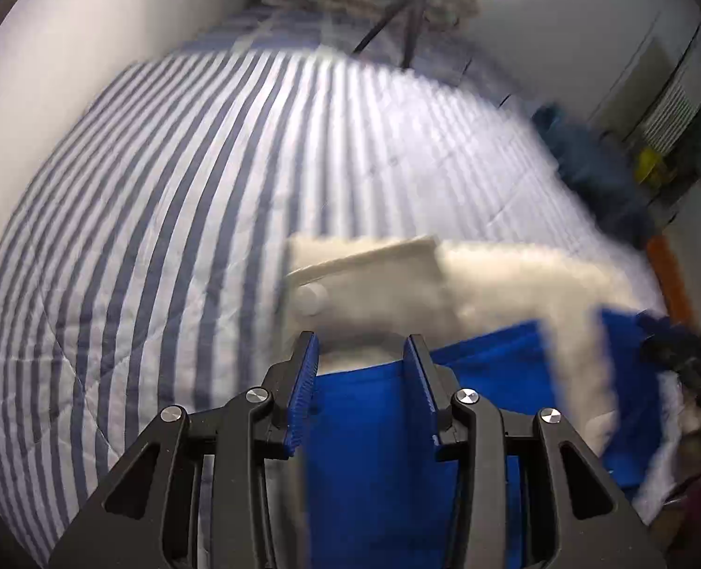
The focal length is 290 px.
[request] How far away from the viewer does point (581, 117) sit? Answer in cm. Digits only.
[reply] 139.1
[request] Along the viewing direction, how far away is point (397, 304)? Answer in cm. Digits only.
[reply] 15.4
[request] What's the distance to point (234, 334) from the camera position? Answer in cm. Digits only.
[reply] 16.4
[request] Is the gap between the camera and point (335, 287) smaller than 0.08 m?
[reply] no
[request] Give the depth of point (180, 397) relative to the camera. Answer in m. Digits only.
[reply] 0.139
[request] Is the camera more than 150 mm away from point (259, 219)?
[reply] yes
